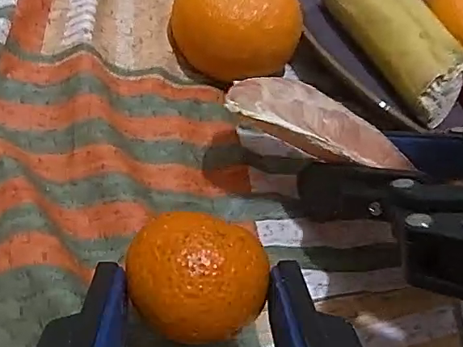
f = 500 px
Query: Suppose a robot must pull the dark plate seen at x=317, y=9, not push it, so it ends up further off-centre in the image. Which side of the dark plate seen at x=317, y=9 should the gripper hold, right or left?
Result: right
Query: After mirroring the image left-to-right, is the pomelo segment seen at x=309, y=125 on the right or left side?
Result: left
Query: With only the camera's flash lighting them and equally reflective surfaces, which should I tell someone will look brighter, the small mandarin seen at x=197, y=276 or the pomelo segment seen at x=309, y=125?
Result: the small mandarin
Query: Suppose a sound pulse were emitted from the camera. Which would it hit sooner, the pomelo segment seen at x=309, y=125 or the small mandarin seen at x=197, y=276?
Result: the small mandarin
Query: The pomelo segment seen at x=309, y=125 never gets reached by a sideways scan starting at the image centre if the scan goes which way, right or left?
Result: left
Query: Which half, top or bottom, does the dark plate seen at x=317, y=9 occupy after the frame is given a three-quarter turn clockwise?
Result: top
